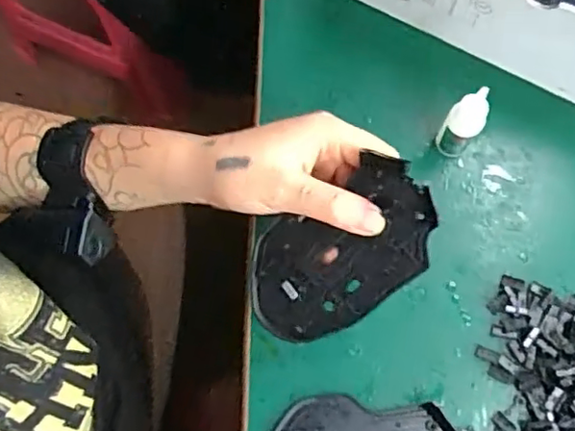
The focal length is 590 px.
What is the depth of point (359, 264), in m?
0.32
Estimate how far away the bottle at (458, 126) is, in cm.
37.6
